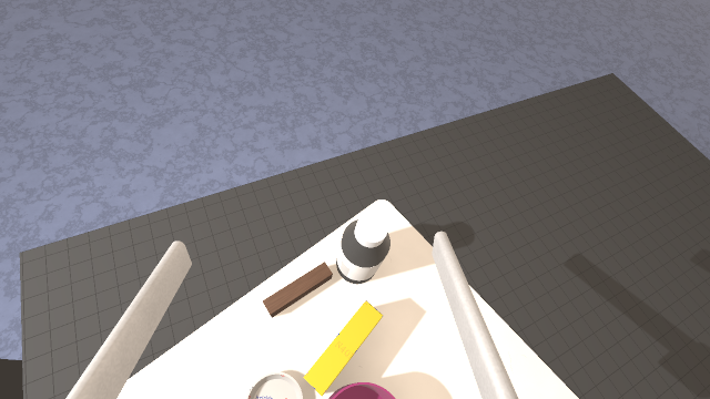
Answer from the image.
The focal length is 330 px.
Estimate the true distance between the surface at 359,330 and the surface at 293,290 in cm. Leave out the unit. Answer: 8.7
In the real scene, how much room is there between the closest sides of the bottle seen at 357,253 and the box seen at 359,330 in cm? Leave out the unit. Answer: 2.9
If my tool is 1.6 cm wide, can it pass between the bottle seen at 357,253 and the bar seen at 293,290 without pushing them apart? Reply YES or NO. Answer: NO
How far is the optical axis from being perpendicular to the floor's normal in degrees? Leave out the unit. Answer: 60
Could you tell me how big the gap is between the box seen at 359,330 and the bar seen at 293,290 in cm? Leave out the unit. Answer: 4.8
